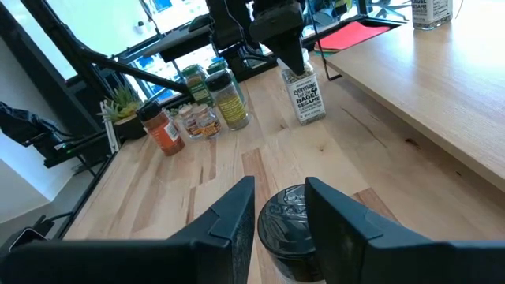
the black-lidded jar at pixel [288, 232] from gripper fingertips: 1.0 inches
